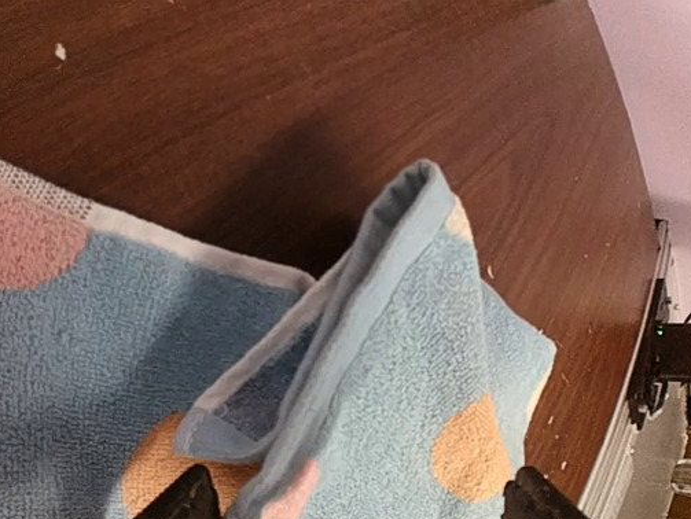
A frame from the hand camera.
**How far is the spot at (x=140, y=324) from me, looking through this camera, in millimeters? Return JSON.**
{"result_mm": 106}

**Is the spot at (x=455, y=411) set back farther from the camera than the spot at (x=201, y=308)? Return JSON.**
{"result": true}

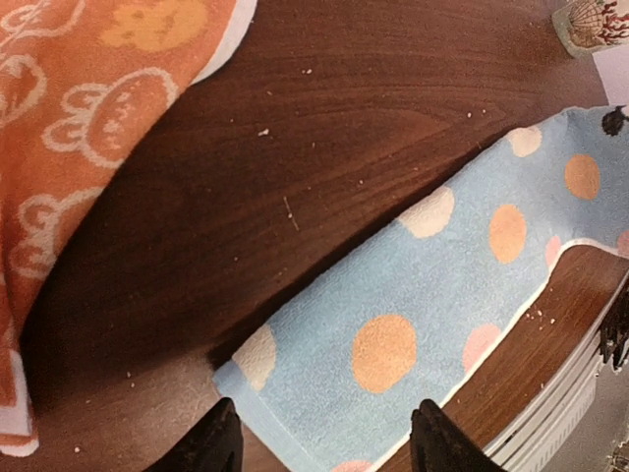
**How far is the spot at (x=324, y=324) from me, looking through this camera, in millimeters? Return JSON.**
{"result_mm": 163}

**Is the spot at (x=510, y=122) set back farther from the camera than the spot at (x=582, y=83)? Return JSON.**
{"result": false}

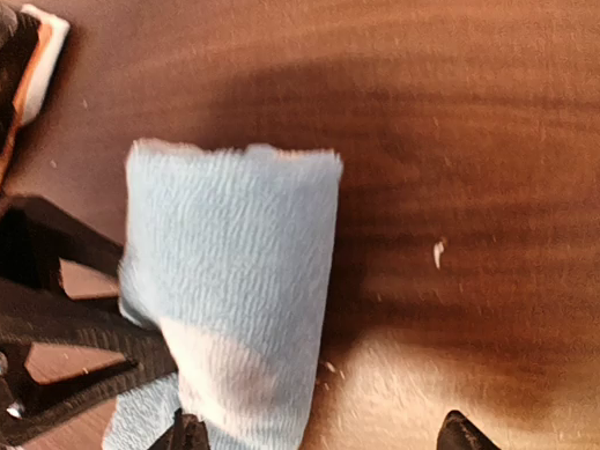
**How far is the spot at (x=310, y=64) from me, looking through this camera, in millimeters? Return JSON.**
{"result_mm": 131}

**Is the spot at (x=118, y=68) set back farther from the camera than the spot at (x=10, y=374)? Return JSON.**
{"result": true}

